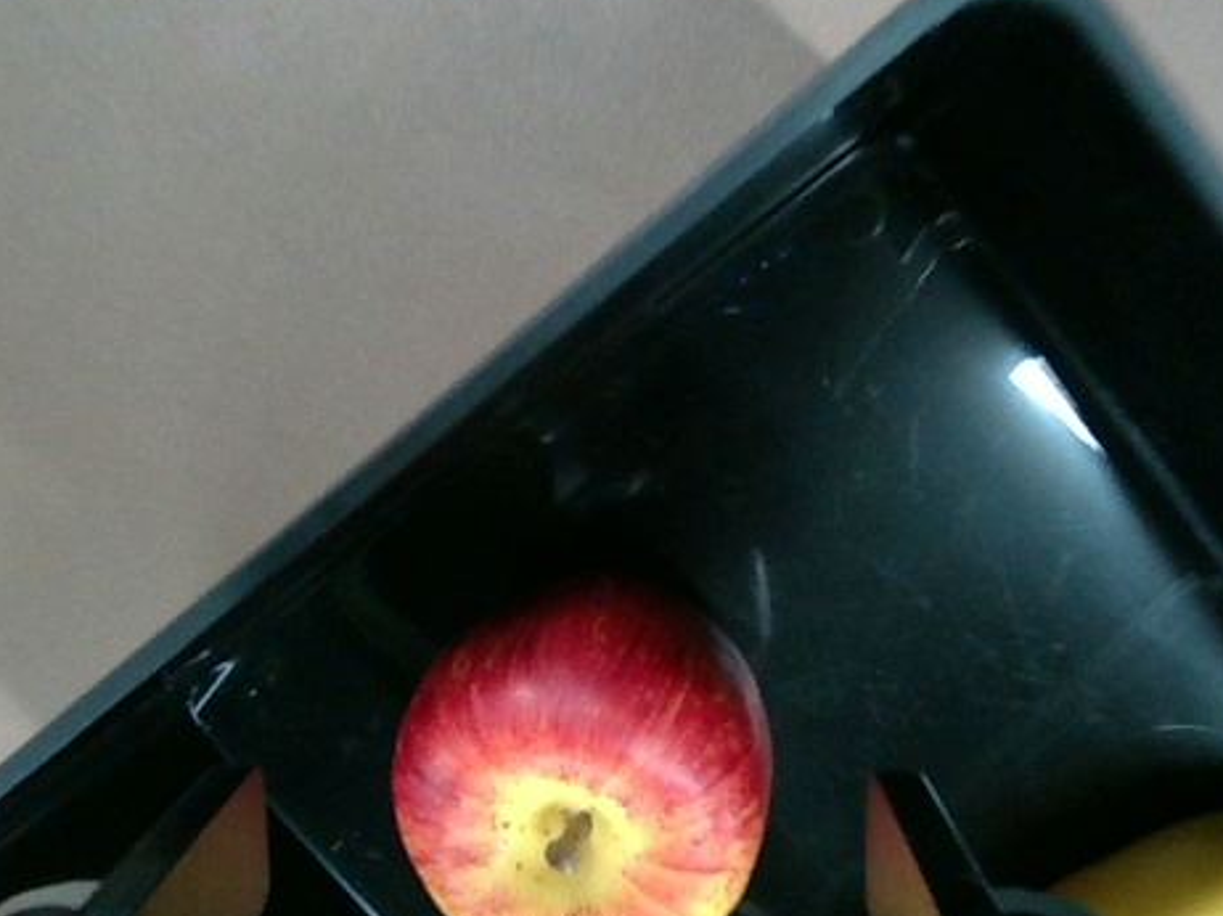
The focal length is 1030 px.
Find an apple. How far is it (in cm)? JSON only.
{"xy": [583, 779], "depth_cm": 17.6}
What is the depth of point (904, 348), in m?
0.218
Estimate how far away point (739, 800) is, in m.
0.181
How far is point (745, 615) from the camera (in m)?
0.235
